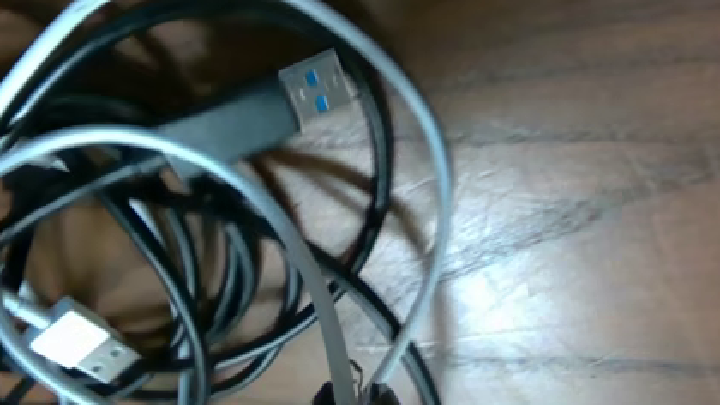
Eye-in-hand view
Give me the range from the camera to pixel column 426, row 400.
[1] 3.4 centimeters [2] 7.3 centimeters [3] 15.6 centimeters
3
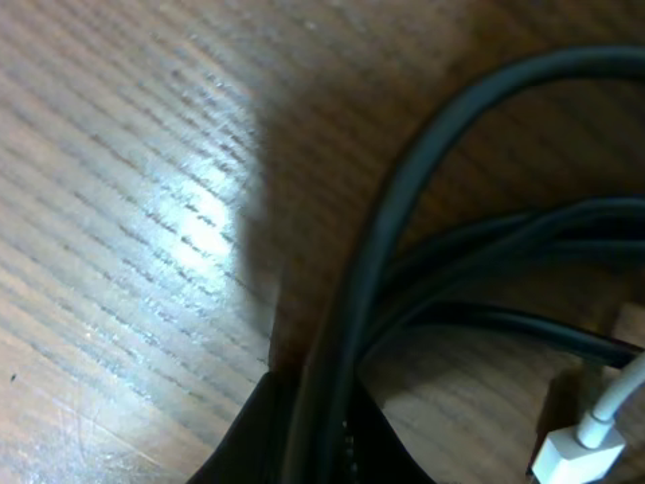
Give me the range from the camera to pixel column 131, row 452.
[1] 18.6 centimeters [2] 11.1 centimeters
2
